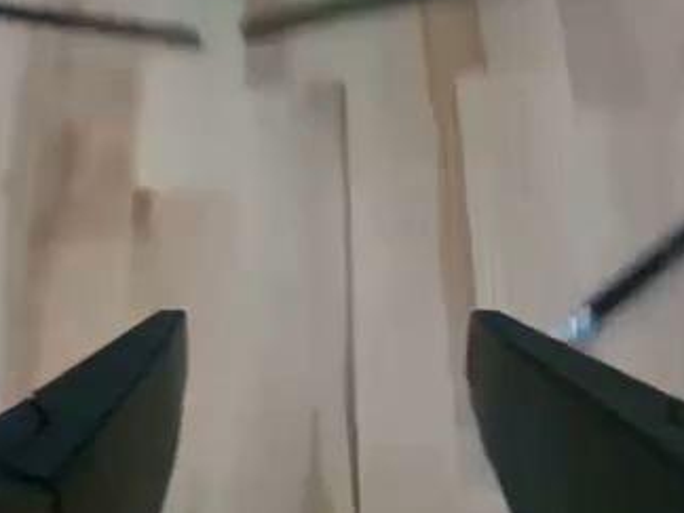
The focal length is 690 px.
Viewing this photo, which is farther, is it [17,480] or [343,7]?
[343,7]

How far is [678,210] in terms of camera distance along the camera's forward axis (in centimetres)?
25.7

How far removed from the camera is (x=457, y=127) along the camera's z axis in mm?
271

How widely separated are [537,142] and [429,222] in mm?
52

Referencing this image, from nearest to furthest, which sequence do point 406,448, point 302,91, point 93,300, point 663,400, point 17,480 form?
1. point 17,480
2. point 663,400
3. point 406,448
4. point 93,300
5. point 302,91

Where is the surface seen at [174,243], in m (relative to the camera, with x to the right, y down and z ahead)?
(-0.066, -0.005, 0.263)

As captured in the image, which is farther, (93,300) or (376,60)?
(376,60)

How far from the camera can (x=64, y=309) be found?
257 millimetres

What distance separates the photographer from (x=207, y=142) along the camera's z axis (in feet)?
0.904

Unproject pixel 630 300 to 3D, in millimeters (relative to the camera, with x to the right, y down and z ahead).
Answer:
(98, 15, 247)

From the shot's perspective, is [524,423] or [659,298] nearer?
[524,423]

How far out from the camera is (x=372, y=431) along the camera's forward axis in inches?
9.38

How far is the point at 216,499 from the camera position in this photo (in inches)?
9.20

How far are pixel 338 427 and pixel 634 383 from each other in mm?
164

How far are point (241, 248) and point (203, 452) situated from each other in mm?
76

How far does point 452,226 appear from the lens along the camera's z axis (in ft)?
0.851

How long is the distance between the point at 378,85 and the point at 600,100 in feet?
0.280

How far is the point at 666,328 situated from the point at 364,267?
104 mm

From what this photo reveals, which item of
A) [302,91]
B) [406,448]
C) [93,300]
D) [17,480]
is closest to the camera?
[17,480]

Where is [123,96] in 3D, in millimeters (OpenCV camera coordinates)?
(-95, -69, 285)

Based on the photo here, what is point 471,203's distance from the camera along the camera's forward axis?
0.858 feet

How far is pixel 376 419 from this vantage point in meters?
0.240

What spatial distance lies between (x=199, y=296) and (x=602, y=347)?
0.143 metres
